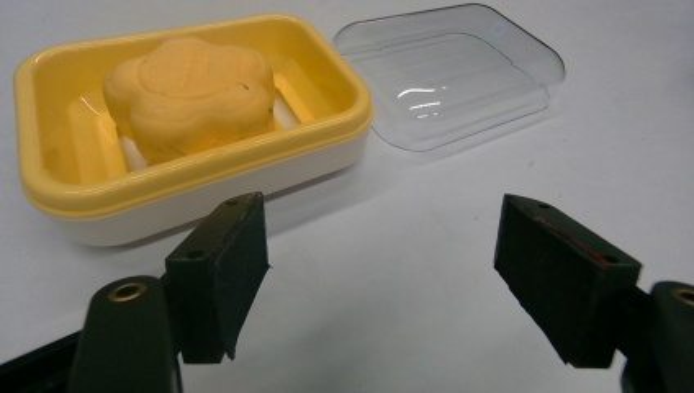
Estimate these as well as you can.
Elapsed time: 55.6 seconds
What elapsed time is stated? 55.6 seconds
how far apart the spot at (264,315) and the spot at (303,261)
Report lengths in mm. 26
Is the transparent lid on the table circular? No, the transparent lid is rectangular with rounded corners.
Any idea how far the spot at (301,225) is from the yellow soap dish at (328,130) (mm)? 42
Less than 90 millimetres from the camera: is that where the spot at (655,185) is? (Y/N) N
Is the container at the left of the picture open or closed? The container is open.
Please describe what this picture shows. The picture shows a yellow and white container holding a flower-shaped, yellow-orange object that resembles a bar of soap, with a clear lid beside it on a pale surface and two dark gripper fingers in the foreground.
